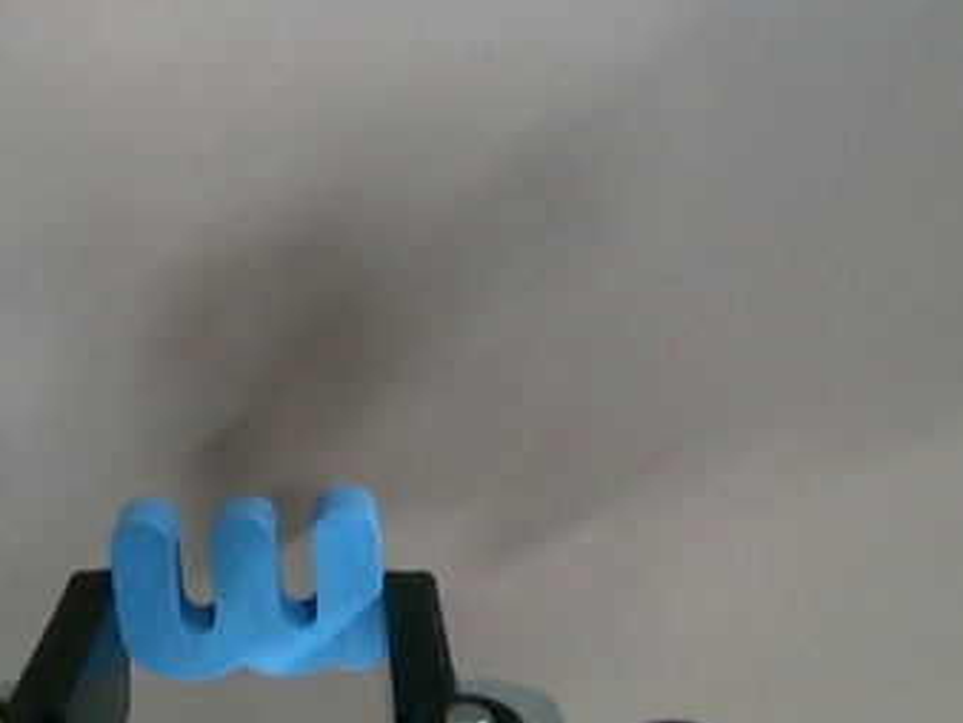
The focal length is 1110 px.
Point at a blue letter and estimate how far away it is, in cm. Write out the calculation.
Position in the image: (250, 590)
Edges: (243, 498), (253, 670)
Size in pixels = √((253 - 243)² + (670 - 498)²) = 172 px
True size ≈ 2.2 cm
Depth = focal length · true size / size in pixels = 1110 · 2.2 / 172 = 14.2 cm
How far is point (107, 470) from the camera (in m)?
0.17
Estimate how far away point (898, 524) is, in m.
0.18
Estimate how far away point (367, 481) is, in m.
0.17
